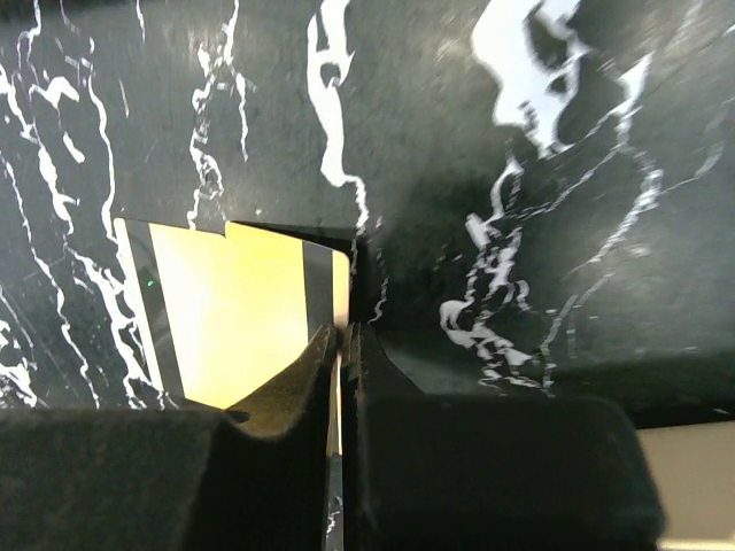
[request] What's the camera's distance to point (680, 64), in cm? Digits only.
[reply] 10
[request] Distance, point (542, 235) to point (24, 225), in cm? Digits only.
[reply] 22
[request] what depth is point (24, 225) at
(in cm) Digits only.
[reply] 20
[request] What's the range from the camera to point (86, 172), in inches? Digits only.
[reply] 7
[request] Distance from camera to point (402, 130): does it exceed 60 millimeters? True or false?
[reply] True.
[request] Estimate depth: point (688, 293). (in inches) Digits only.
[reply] 5
